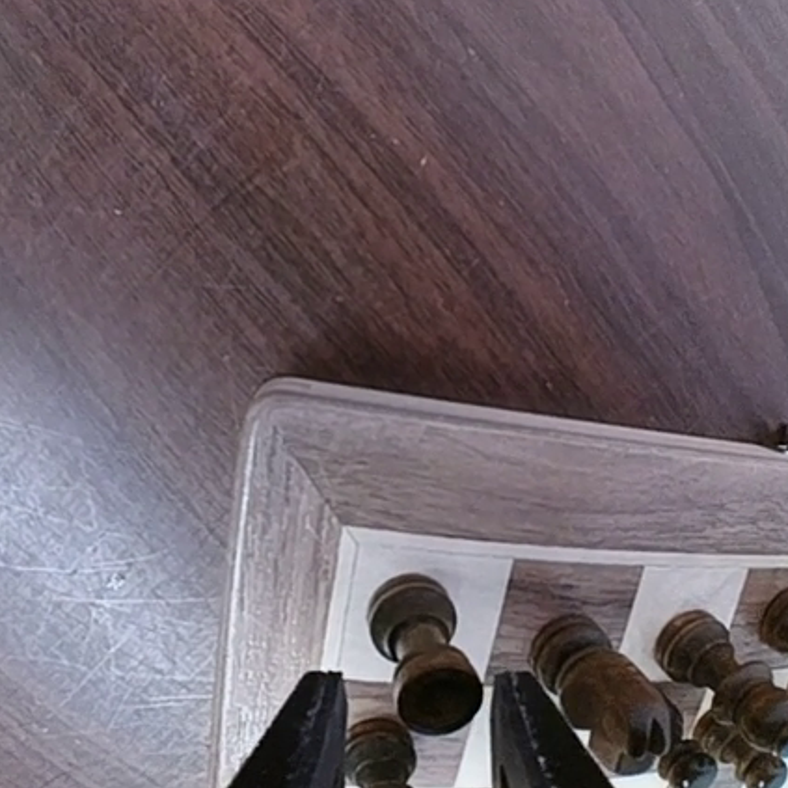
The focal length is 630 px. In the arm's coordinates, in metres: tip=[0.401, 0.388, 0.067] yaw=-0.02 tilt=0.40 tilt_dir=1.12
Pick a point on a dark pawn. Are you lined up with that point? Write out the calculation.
Dark pawn: at (412, 613)
Where the gripper would land: (418, 704)
Gap right in the image ≈ 0.003 m
Gap up in the image ≈ 0.008 m
Image right, in the arm's axes = (cos(yaw), sin(yaw)) = (cos(-0.02), sin(-0.02)) = (1.000, -0.020)
Image up, in the arm's axes = (-sin(yaw), cos(yaw)) = (0.020, 1.000)
Move = gap right × image right + gap up × image up = 0.003 × (1.000, -0.020) + 0.008 × (0.020, 1.000) = (0.003, 0.008) m
Target = tip + move = (0.401, 0.388) + (0.003, 0.008) = (0.404, 0.396) m
Length of the move = √(0.003² + 0.008²) = 0.009 m
Lined up (within 0.02 m)? 0.009 < 0.02, so yes
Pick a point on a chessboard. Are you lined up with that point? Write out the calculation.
Chessboard: at (541, 518)
Where the gripper would land: (418, 704)
Gap right in the image ≈ 0.029 m
Gap up in the image ≈ 0.023 m
Image right, in the arm's axes = (cos(yaw), sin(yaw)) = (cos(-0.02), sin(-0.02)) = (1.000, -0.020)
Image up, in the arm's axes = (-sin(yaw), cos(yaw)) = (0.020, 1.000)
Move = gap right × image right + gap up × image up = 0.029 × (1.000, -0.020) + 0.023 × (0.020, 1.000) = (0.029, 0.022) m
Target = tip + move = (0.401, 0.388) + (0.029, 0.022) = (0.430, 0.410) m
Length of the move = √(0.029² + 0.022²) = 0.036 m
Lined up (within 0.02 m)? 0.036 ≥ 0.02, so no
